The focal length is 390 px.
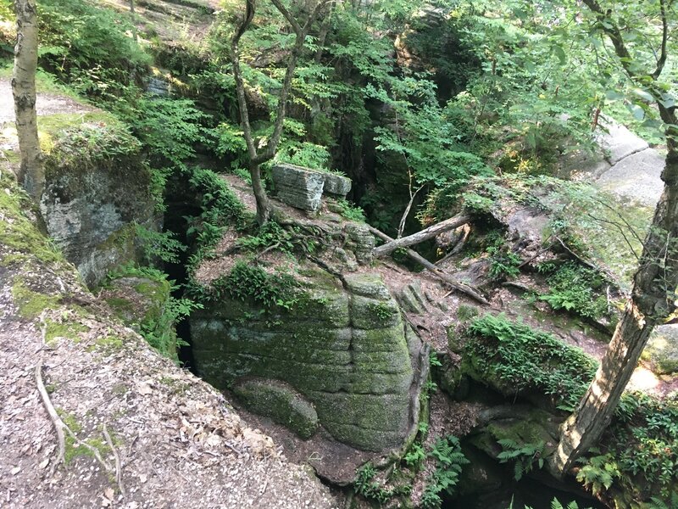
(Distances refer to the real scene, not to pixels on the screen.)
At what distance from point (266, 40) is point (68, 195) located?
21.1ft

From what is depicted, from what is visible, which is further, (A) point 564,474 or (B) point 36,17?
(A) point 564,474

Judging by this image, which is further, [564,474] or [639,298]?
[564,474]

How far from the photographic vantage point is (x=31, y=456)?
7.82 feet

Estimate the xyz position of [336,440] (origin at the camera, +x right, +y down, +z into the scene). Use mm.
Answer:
(-58, 3633, 7684)

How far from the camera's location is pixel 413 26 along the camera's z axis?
16.1 meters

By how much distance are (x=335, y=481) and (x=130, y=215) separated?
6063 millimetres

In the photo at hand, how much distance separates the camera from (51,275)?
3613 mm

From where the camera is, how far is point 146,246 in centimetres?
736

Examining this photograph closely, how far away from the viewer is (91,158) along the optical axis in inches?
240

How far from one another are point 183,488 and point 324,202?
791 cm

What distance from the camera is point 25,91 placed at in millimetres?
4266

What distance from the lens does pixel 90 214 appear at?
20.2 ft

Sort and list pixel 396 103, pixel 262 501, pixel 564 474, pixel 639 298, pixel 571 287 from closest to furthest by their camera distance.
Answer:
1. pixel 262 501
2. pixel 639 298
3. pixel 564 474
4. pixel 571 287
5. pixel 396 103

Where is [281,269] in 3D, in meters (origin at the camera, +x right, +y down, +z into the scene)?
(-1.10, 0.28, 7.55)

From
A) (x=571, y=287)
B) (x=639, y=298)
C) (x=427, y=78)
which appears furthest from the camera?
(x=427, y=78)

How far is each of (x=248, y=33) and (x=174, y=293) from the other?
21.8ft

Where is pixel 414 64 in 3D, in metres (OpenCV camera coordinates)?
(3.09, -7.70, 16.00)

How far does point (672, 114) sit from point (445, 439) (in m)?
7.02

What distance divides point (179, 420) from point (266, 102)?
9455 mm

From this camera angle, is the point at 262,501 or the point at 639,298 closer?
the point at 262,501

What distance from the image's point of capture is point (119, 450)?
249 centimetres

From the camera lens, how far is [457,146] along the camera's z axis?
13555 mm
